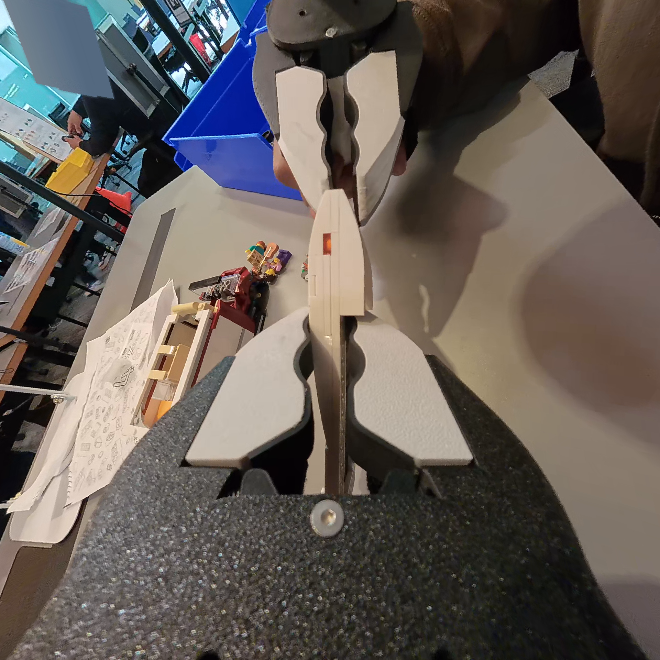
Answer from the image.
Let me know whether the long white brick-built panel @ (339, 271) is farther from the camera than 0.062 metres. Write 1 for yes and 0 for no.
1
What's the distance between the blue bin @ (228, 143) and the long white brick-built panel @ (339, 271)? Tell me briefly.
I'd say 0.301 metres.
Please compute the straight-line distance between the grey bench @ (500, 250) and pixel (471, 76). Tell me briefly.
They're about 0.170 metres apart.
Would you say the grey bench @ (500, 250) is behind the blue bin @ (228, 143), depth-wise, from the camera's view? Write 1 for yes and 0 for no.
0
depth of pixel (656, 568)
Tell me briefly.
Roughly 0.123 metres from the viewpoint.
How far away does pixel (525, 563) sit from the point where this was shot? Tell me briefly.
Estimated at 0.044 metres.
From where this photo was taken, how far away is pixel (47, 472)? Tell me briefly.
Its depth is about 0.335 metres.
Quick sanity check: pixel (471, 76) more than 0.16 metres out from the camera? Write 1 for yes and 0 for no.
1
